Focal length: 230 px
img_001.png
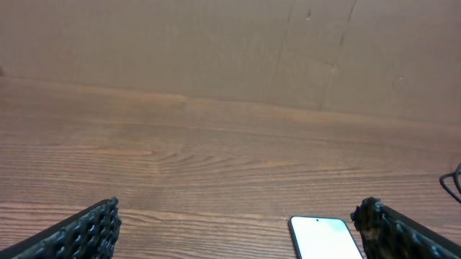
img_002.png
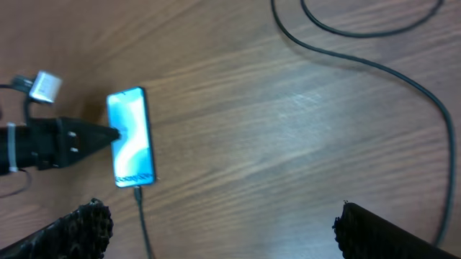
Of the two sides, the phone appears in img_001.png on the right.
